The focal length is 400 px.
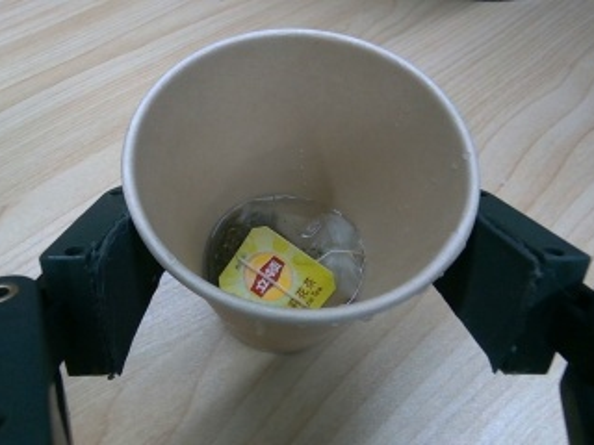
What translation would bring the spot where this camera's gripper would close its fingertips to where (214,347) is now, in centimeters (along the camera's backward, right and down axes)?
(-3.5, -2.7, 5.0)

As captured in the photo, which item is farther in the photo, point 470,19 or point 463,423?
point 470,19

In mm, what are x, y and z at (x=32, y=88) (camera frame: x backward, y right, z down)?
(-196, -135, -69)

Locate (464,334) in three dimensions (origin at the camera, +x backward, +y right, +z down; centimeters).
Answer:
(-15.0, 6.1, 4.1)

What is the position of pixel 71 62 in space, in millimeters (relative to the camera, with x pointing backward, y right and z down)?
(-205, -120, -85)

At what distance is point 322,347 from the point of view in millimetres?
145

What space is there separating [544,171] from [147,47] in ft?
0.673

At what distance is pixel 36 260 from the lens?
0.154 meters

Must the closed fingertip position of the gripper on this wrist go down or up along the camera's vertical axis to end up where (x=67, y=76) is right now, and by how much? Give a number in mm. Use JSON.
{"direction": "up", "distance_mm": 71}

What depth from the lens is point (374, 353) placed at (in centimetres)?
14.5

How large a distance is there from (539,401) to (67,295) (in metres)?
0.150

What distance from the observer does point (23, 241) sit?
0.157 m

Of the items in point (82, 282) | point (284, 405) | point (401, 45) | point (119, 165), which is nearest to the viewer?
point (82, 282)

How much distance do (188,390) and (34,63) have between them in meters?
0.188

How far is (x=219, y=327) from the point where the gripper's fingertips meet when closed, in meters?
0.063

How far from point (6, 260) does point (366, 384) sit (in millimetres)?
147

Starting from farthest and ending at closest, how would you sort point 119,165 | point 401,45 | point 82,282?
point 401,45, point 119,165, point 82,282

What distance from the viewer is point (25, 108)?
7.45 inches

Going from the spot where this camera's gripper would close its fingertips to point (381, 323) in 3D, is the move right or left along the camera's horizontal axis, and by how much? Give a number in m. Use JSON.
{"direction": "right", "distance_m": 0.034}

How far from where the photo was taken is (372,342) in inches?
5.79

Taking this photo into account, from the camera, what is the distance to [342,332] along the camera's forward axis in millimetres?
148

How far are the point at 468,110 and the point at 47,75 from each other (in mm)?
214

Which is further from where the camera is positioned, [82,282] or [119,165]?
[119,165]

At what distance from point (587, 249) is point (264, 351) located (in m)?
0.135

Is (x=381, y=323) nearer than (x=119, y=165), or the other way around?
(x=381, y=323)

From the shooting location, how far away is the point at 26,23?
218 mm

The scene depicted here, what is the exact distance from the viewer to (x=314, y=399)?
0.137 m
